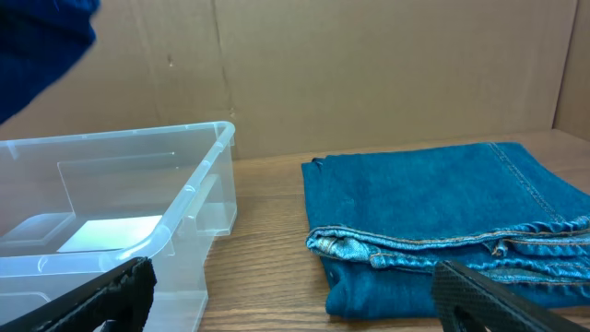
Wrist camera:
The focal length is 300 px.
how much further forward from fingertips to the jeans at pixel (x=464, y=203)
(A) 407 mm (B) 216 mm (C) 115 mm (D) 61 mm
B

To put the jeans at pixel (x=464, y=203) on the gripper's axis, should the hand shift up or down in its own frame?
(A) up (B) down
B

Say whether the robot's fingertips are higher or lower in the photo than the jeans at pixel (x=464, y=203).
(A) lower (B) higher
A

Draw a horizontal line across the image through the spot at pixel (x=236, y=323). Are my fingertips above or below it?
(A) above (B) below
A

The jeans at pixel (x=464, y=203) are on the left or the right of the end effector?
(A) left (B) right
B

